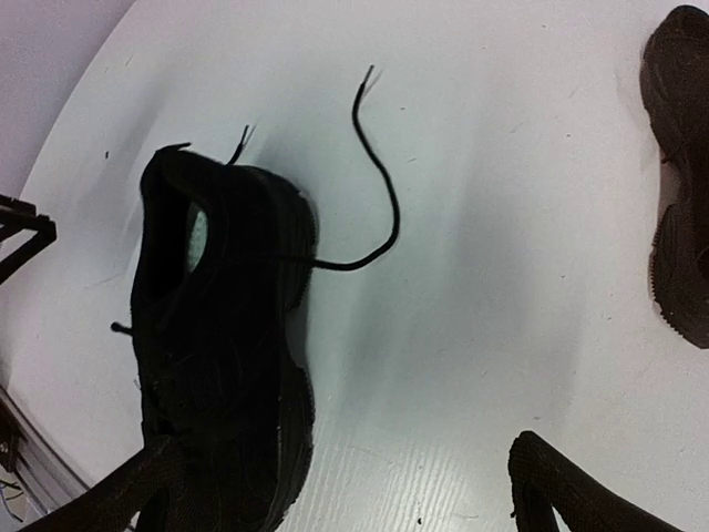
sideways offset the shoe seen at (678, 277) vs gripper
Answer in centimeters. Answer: right: 19.2cm
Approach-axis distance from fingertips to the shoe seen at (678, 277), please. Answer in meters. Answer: ~0.083m
